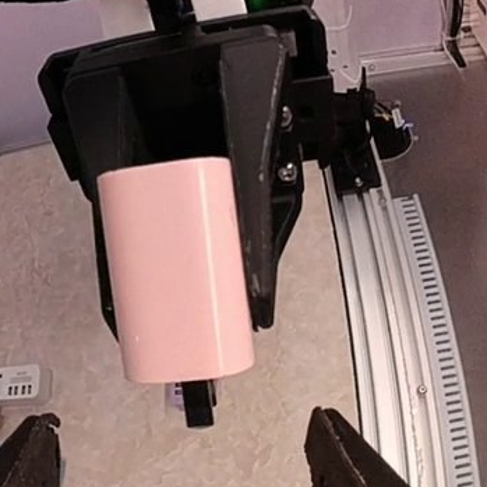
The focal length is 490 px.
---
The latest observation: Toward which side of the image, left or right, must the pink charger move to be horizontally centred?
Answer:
right
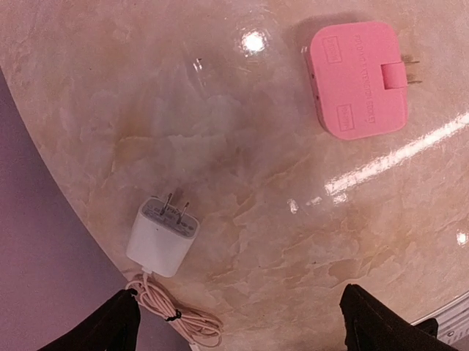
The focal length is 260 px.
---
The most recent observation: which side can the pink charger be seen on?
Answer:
right
